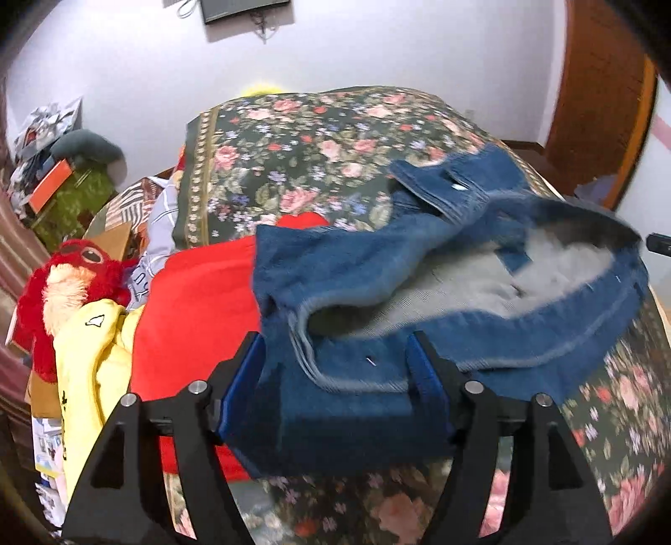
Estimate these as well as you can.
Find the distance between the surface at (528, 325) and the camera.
0.133 meters
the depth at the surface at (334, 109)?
0.507 meters
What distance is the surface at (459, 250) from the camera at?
0.199 meters
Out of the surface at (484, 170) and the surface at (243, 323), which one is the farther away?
The surface at (484, 170)
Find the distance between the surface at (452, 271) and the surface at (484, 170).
0.188 meters
